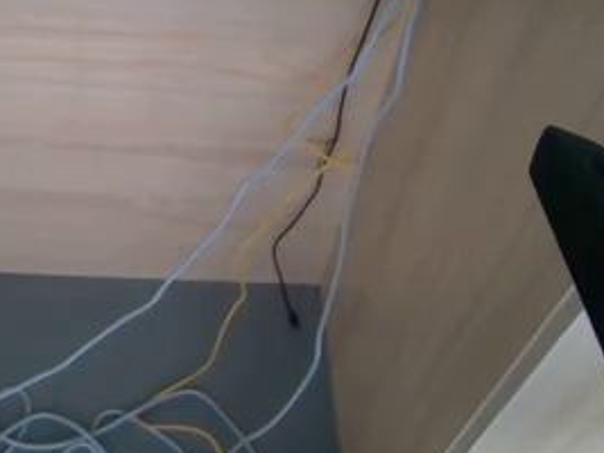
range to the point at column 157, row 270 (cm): 129.8
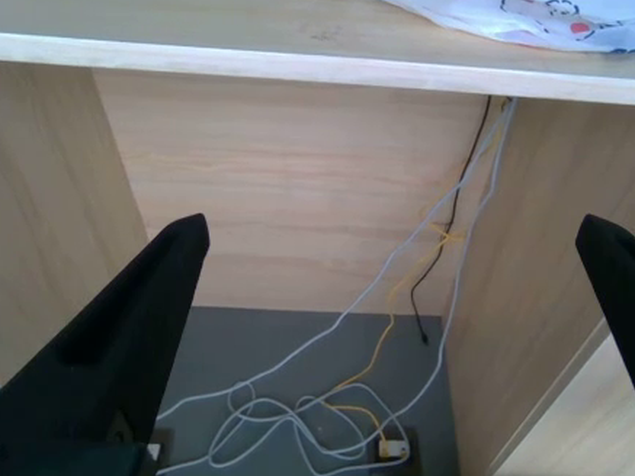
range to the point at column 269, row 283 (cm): 125.8
